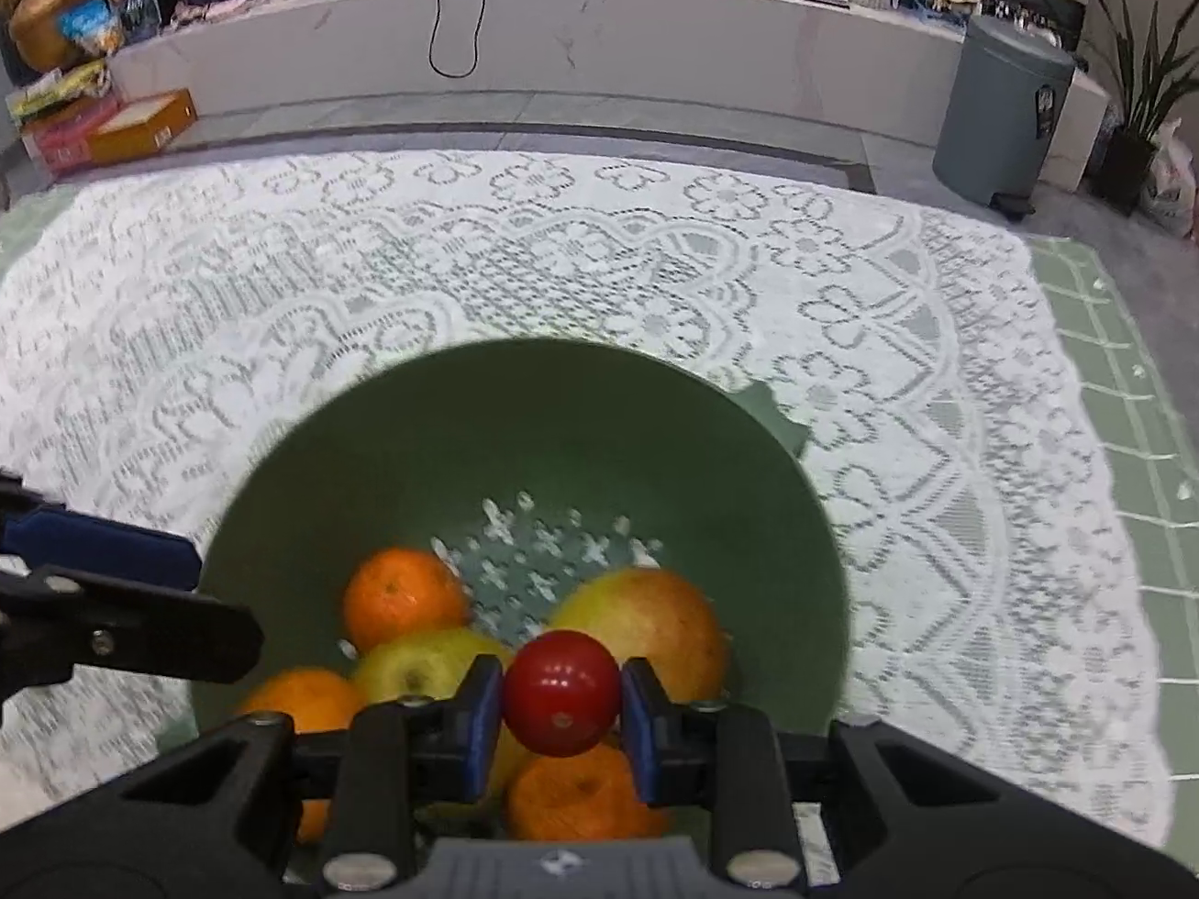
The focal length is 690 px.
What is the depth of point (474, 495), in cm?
28.8
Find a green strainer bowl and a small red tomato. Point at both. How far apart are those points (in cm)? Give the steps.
Green strainer bowl: pixel (538, 426), depth ≈ 26.9 cm
Small red tomato: pixel (562, 693), depth ≈ 13.7 cm
Difference in the image plane ≈ 7.1 cm
Depth difference = 26.9 - 13.7 = 13.2 cm
Straight-line distance = √(difference in the image plane² + depth difference²) = √(7.1² + 13.2²) = 15.0 cm
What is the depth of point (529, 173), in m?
0.473
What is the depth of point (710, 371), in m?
0.346
